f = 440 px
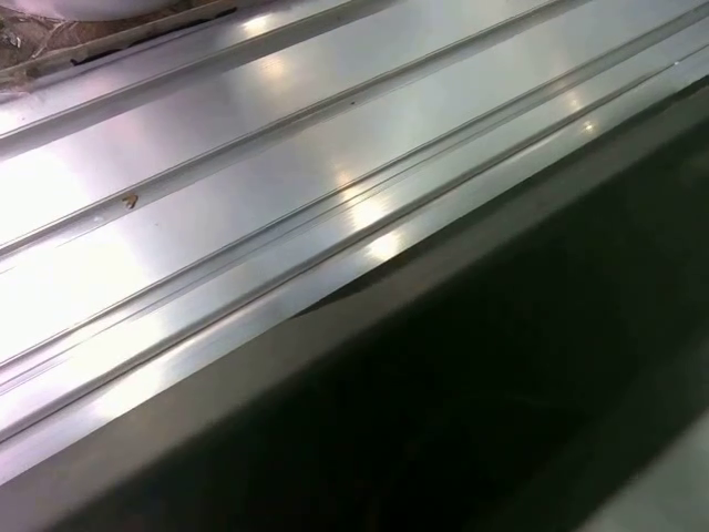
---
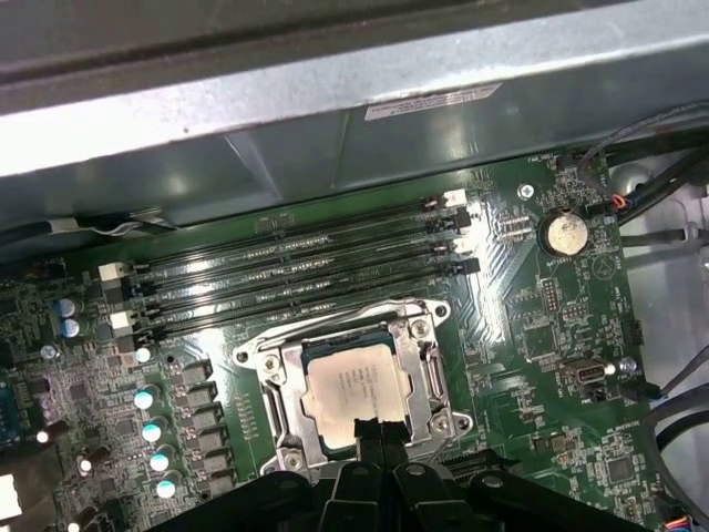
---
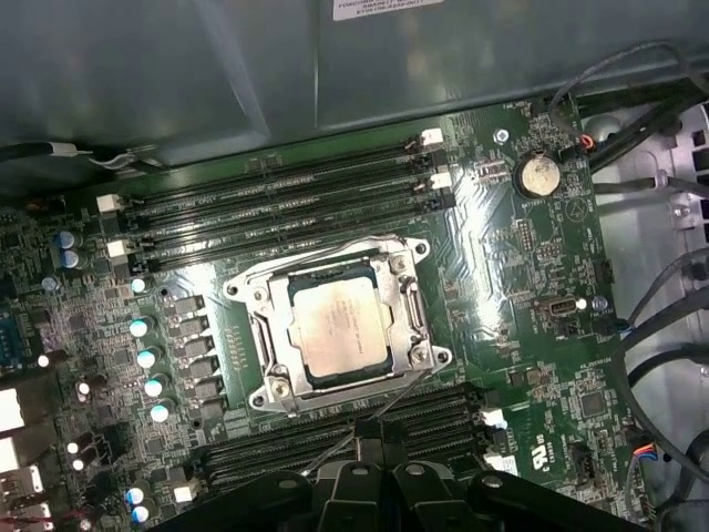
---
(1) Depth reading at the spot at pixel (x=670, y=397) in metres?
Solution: 0.250 meters
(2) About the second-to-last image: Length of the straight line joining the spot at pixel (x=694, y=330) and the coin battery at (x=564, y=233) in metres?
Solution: 0.103 meters
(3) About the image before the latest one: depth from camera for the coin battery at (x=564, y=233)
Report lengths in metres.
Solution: 0.207 meters
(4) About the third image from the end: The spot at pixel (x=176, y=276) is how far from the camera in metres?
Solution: 0.181 meters
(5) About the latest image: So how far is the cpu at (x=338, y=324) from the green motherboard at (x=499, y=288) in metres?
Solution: 0.085 meters
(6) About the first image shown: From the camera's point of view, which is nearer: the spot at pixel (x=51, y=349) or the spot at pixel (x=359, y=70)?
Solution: The spot at pixel (x=51, y=349)
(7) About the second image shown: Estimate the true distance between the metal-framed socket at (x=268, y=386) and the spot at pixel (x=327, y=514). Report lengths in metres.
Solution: 0.116 meters
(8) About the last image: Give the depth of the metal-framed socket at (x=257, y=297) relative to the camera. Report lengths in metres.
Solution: 0.212 meters
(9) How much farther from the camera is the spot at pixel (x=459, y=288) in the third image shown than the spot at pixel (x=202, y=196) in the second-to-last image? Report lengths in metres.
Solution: 0.059 meters
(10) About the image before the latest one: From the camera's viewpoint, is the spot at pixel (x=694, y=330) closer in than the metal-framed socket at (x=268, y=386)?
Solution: No
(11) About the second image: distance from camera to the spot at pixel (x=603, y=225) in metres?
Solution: 0.216 meters
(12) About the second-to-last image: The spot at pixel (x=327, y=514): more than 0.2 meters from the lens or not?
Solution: No
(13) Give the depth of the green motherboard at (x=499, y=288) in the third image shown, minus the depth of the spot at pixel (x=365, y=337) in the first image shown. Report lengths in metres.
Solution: 0.100 meters
